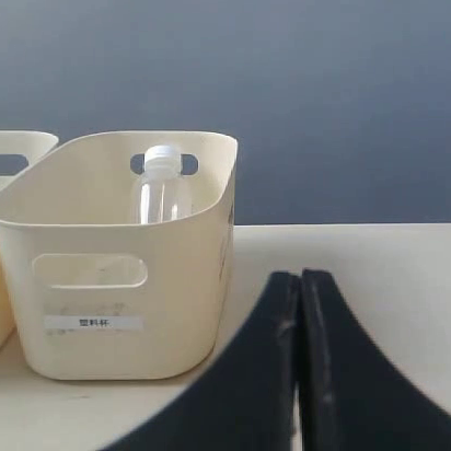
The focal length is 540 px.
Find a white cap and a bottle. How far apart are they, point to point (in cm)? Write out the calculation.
White cap: at (160, 155), depth ~ 59.2 cm
Bottle: at (160, 199), depth ~ 61.4 cm
Offset in the image plane ~ 5.0 cm
Depth offset = 61.4 - 59.2 = 2.2 cm
Distance = sqrt(offset in the image plane**2 + depth offset**2) = sqrt(5.0**2 + 2.2**2) = 5.5 cm
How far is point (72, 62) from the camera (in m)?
0.89
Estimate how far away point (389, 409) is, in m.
0.07
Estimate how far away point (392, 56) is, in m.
0.93
